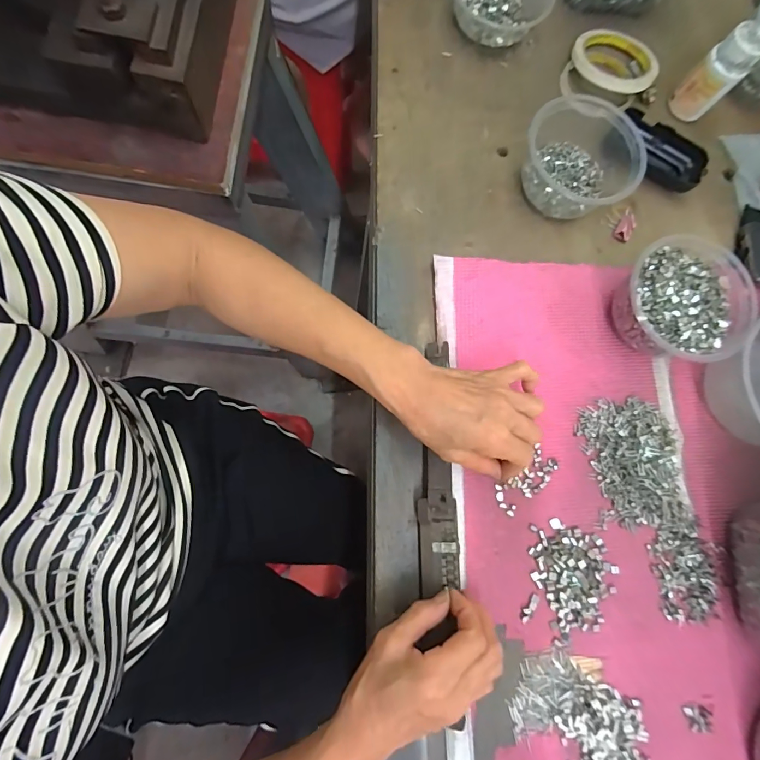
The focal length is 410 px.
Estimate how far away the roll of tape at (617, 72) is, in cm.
46.9
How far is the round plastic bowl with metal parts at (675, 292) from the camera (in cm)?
39.0
